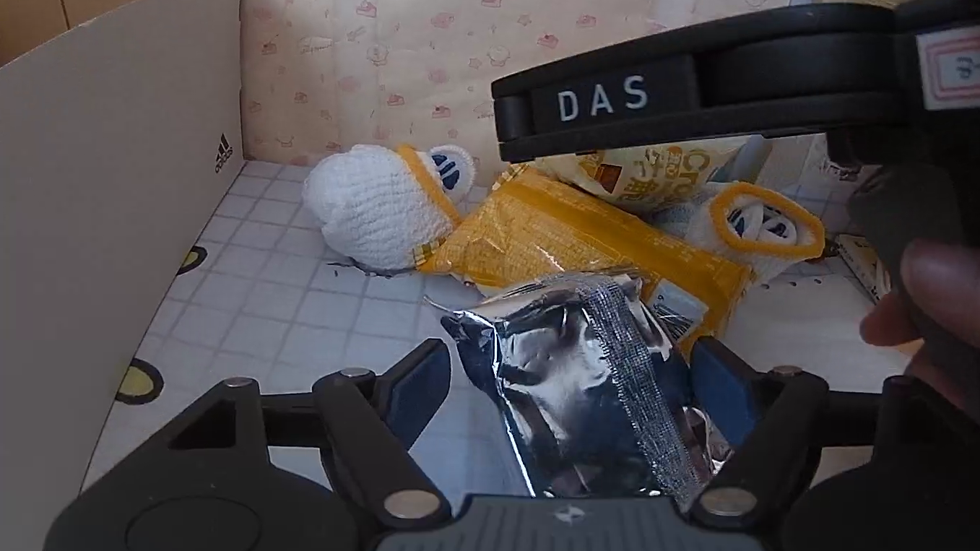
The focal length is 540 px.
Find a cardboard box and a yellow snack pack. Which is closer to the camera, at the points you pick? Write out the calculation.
Cardboard box: pixel (120, 156), depth ≈ 13.6 cm
Yellow snack pack: pixel (534, 227), depth ≈ 20.1 cm
Depths: 13.6 < 20.1
Closer to the camera: cardboard box
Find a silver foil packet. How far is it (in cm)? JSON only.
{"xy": [586, 378], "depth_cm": 12.6}
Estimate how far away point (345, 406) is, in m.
0.084
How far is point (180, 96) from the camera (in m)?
0.179
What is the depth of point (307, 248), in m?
0.226
